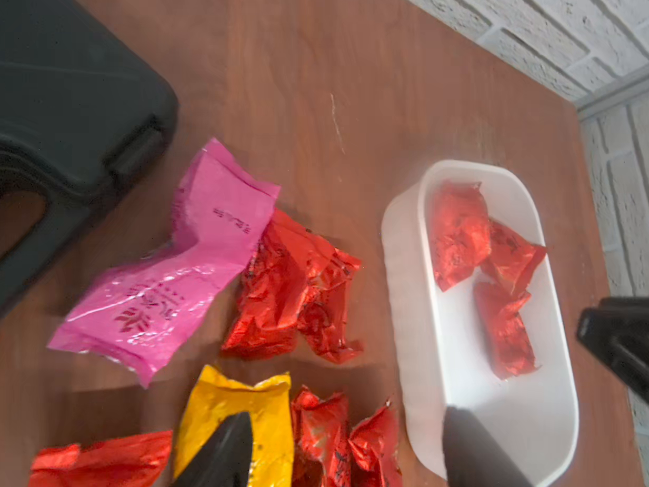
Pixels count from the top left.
Operator: how far left or right do the fingers have to go to be in line with the black tool case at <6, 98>
A) right: 14.4 centimetres B) left: 14.4 centimetres
Robot: B
Operator: sideways and vertical correction to aim the gripper at the red bag at <86, 486>?
A) right: 11.6 centimetres, up: 7.8 centimetres B) left: 11.6 centimetres, up: 7.8 centimetres C) right: 11.6 centimetres, down: 7.8 centimetres D) left: 11.6 centimetres, down: 7.8 centimetres
Robot: D
Operator: Is the yellow tea bag at <219, 396> less than 20 centimetres away from the gripper tips or not?
A) Yes B) No
Robot: A
Operator: Looking at the image, is the shallow white plastic tub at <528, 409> situated on the gripper's left or right?
A) right B) left
Robot: A
Operator: Vertically, in the gripper's view, how far is the black tool case from the jaws' center line?
A) up: 6.5 centimetres B) down: 6.5 centimetres
Robot: A
Operator: Say the depth of the black tool case.
A) 31.8 centimetres B) 14.7 centimetres C) 68.8 centimetres D) 6.8 centimetres
Robot: B
Operator: How far does the TCP still need to travel forward to reach the level of the red bag at <86, 486>?
A) 2.7 centimetres B) 4.7 centimetres
Robot: A
